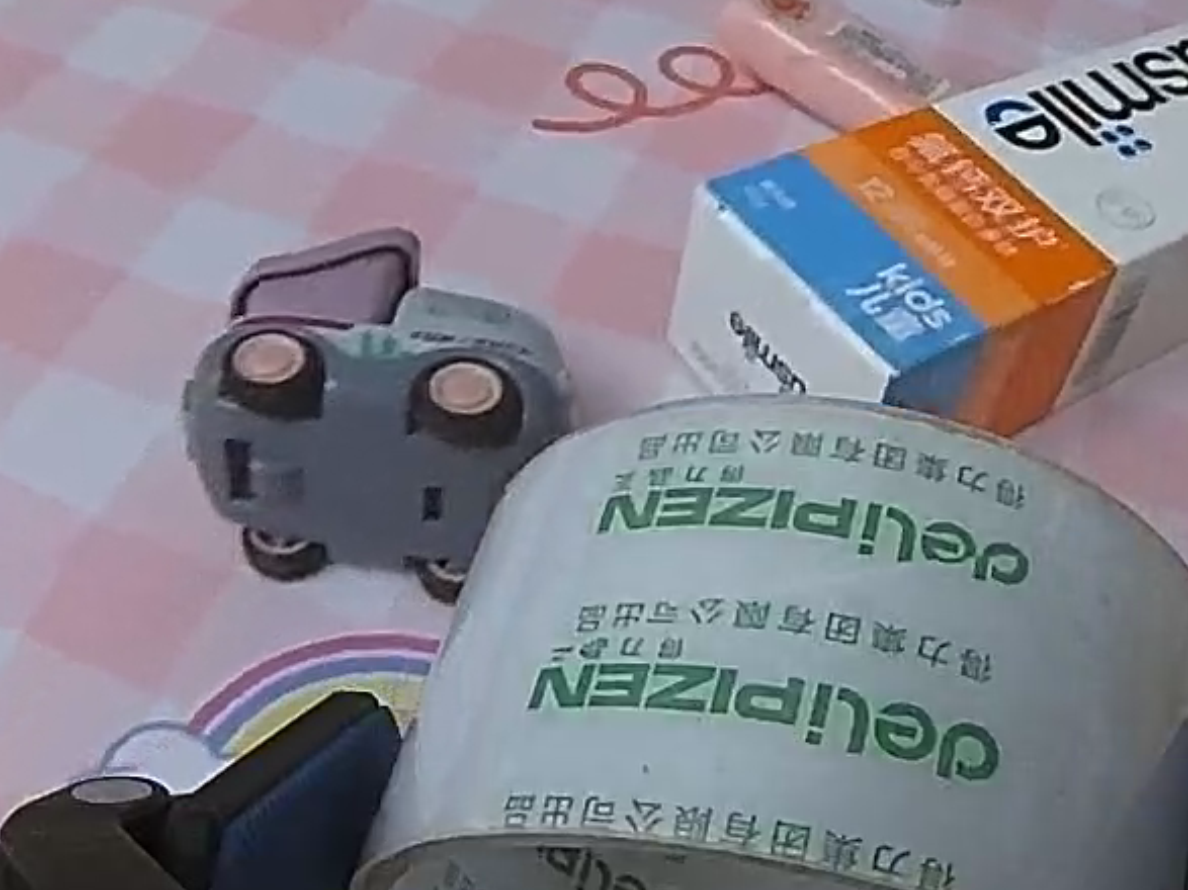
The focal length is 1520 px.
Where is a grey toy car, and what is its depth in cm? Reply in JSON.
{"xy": [365, 411], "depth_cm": 21.1}
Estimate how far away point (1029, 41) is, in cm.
39.2
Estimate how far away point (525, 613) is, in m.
0.122
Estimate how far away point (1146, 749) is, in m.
0.120
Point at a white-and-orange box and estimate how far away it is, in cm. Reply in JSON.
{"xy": [984, 255], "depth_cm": 26.2}
